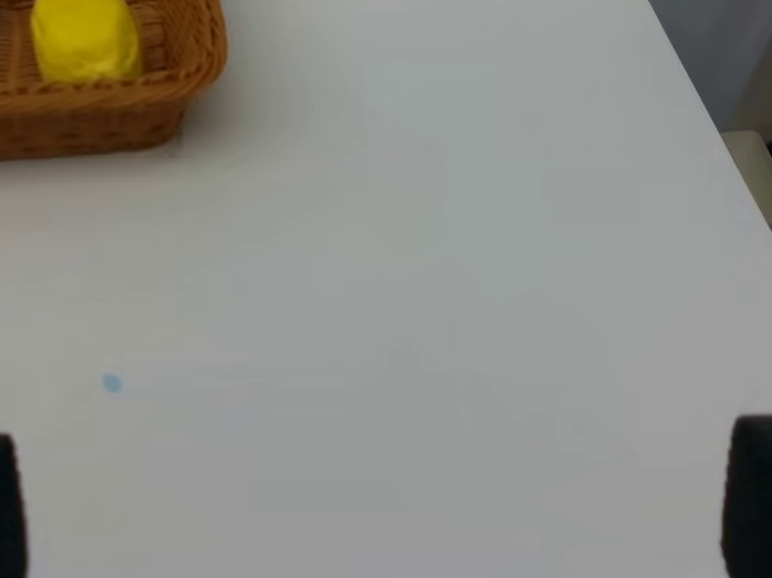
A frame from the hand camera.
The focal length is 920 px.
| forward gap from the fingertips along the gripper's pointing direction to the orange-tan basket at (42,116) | 38.5 cm |
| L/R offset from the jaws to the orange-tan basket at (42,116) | 16.5 cm left |
